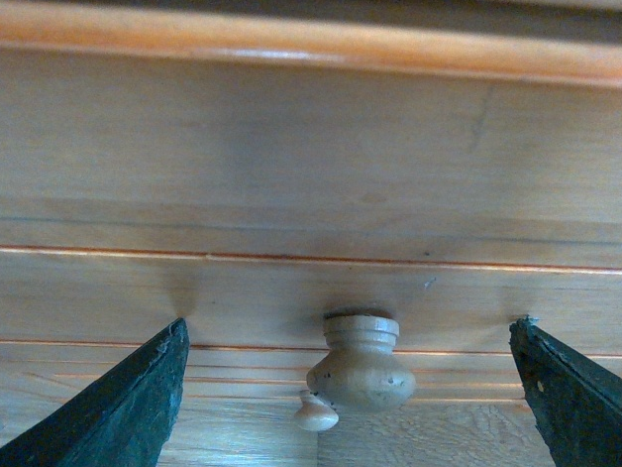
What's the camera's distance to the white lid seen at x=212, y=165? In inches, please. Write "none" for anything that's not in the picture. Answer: none
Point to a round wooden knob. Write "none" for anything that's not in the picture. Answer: x=360, y=364
